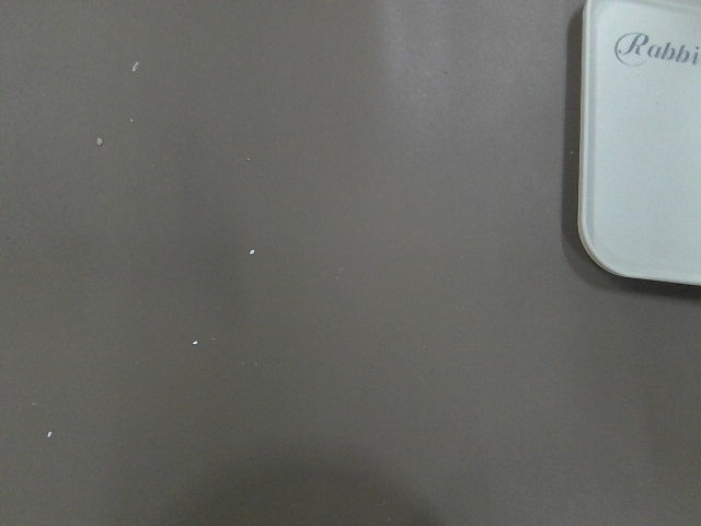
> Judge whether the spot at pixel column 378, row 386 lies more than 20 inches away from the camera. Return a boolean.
False
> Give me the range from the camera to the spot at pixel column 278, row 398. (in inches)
About 11.9 inches
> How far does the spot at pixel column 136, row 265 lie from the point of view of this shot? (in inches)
About 12.0 inches
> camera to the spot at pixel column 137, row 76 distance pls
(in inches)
About 12.7 inches
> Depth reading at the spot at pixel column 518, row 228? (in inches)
About 13.2 inches
